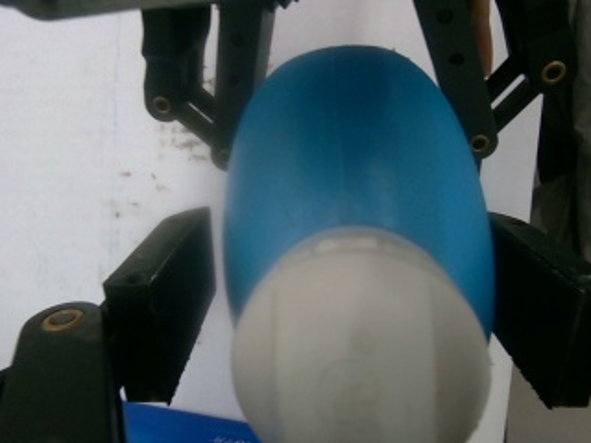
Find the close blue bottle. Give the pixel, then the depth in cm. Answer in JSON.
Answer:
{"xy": [351, 174], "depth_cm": 5.4}

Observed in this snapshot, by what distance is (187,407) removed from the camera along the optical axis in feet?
1.002

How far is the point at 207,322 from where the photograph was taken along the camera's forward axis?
300mm

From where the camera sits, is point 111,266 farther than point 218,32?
Yes

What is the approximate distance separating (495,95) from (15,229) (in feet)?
1.181

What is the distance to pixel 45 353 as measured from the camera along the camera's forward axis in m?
0.071

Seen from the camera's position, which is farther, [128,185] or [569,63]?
[128,185]

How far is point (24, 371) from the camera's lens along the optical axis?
67 millimetres

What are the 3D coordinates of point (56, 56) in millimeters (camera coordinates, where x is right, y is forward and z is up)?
(-185, 311, 128)

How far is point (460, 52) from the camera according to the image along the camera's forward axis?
76mm

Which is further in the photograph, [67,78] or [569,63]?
[67,78]

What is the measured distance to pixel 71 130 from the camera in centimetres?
31.1

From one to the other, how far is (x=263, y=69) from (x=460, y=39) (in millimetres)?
41

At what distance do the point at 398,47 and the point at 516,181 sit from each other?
120 mm

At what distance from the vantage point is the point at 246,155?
2.45 inches

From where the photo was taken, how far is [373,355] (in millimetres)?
44

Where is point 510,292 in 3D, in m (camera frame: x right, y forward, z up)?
(0.054, 0.100, -0.018)

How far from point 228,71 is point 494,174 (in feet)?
0.767
